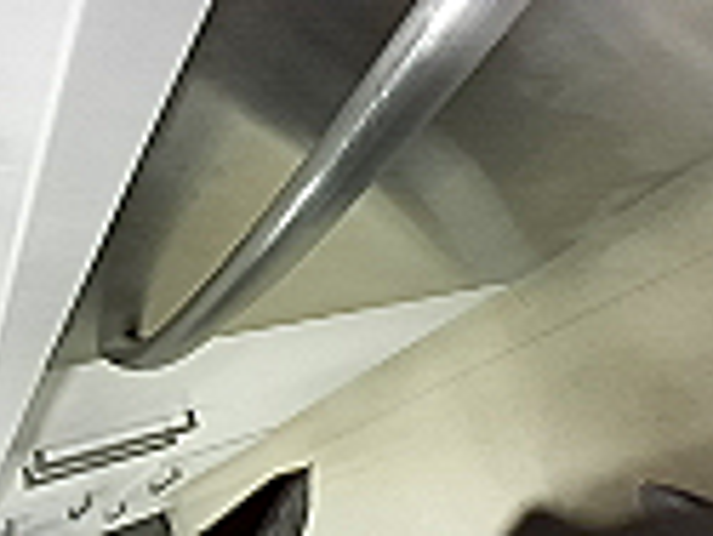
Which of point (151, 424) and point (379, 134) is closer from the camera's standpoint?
point (379, 134)

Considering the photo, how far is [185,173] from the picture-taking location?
0.851 ft

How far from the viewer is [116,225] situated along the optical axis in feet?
0.932

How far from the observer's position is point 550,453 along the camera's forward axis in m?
0.965

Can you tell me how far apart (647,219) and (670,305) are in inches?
5.61

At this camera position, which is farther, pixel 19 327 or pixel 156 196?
pixel 19 327

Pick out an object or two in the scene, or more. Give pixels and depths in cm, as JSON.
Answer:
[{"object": "handle", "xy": [339, 151], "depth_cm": 19.1}]

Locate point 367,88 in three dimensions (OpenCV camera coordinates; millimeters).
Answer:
(4, -62, 178)

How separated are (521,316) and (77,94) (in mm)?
924

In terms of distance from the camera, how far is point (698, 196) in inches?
29.61

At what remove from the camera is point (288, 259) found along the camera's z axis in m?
0.244

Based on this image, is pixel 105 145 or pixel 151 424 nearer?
pixel 105 145

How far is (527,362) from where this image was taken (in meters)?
0.993

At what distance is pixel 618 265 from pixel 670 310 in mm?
108

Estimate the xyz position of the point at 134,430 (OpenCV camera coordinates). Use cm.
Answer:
(-35.9, 26.5, 86.6)

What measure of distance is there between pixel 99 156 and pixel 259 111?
0.069 meters

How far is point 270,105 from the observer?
234mm

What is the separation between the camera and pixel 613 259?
2.795 feet
